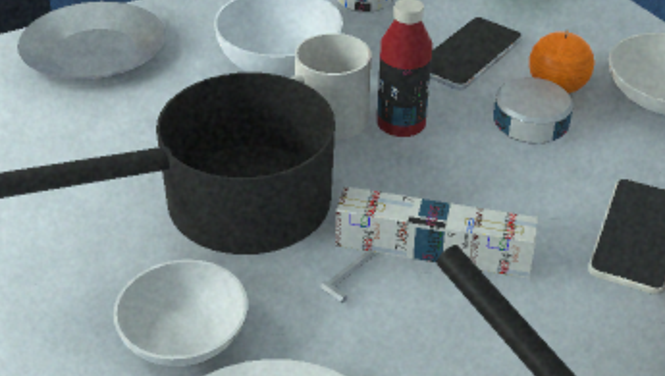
What distance separates the can located at <532, 110> from the camera?
A) 137 millimeters
B) 1094 millimeters
C) 274 millimeters
D) 547 millimeters
B) 1094 millimeters
Find the distance between the phone located at <638, 236> and the camera.
A) 521 millimeters
B) 3526 millimeters
C) 1864 millimeters
D) 986 millimeters
D) 986 millimeters
How much farther off is the point at <41, 49> than the point at <186, 186>?
A) 281 millimeters
B) 396 millimeters
C) 199 millimeters
A) 281 millimeters
Range to the point at <361, 265>?
A) 957 millimeters
B) 526 millimeters
A) 957 millimeters
Distance from the point at <124, 8> to the point at <41, 49>?
A) 235 millimeters
B) 61 millimeters
C) 119 millimeters
C) 119 millimeters
what is distance of the point at <124, 8> to the camera
A) 2674 millimeters
B) 1274 millimeters
C) 607 millimeters
D) 5612 millimeters
B) 1274 millimeters
